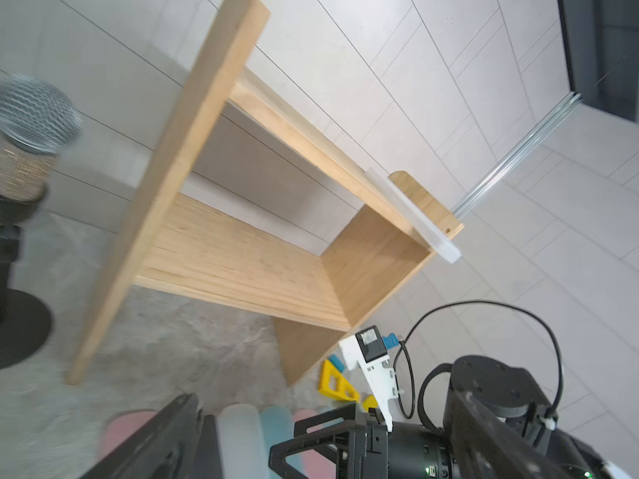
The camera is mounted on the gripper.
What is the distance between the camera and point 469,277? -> 82.2 centimeters.
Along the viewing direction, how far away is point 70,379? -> 34.8 centimeters.
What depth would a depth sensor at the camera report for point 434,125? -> 68.8 centimeters.
